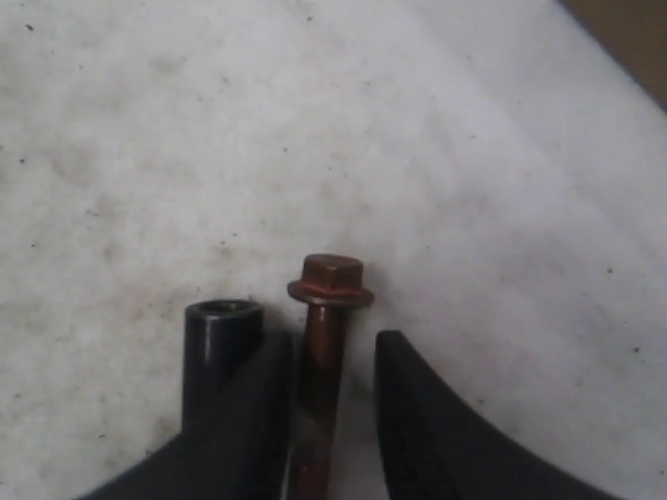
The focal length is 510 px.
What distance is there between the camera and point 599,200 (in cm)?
13.1

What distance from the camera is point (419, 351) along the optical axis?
0.427 feet

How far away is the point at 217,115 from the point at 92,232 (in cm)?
4.3

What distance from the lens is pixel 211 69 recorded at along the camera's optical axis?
0.129m

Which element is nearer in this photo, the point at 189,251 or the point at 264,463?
the point at 264,463

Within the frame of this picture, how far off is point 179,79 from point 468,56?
2.87 inches

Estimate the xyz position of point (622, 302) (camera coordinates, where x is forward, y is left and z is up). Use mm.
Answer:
(131, -73, -19)

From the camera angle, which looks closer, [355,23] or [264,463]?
[264,463]

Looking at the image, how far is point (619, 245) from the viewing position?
131mm

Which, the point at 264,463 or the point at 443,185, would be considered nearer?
the point at 264,463

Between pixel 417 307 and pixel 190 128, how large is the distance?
7.3cm

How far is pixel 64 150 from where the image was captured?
0.129 meters

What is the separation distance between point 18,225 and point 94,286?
0.024 meters

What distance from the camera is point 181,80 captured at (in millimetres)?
129

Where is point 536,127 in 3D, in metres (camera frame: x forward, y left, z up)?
(0.130, -0.051, 0.025)

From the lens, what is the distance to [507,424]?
13.0 cm

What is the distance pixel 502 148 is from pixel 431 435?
80 mm

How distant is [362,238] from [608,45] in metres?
0.076

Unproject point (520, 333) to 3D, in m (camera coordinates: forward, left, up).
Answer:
(0.130, -0.047, -0.027)

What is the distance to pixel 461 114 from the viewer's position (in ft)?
0.427

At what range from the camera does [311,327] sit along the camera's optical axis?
0.118 metres
